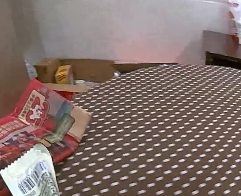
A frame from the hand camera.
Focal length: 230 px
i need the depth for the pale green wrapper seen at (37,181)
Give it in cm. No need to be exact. approximately 13 centimeters
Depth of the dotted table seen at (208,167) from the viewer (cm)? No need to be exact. approximately 21 centimeters
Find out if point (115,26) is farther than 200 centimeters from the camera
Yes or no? no
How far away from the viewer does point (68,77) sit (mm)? approximately 1311 millimeters
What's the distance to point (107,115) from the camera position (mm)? approximately 301 millimeters
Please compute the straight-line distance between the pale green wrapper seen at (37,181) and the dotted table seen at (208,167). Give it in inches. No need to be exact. approximately 7 inches
